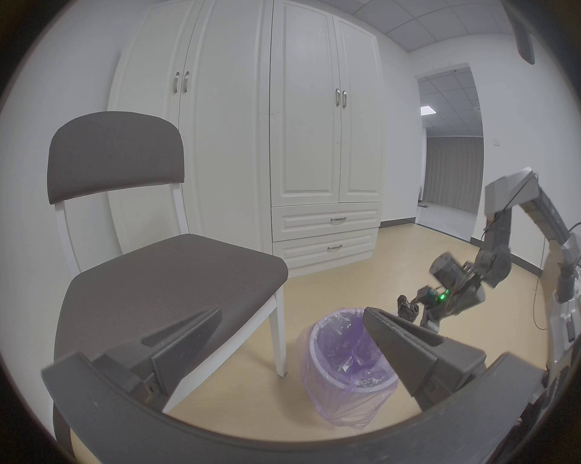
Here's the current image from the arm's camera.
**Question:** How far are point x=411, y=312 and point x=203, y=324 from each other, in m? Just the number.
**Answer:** 0.688

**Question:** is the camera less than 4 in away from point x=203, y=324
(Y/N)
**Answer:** Y

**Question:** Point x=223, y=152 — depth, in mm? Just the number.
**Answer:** 602

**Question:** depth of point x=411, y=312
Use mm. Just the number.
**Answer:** 459

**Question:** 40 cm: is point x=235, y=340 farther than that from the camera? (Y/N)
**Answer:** N

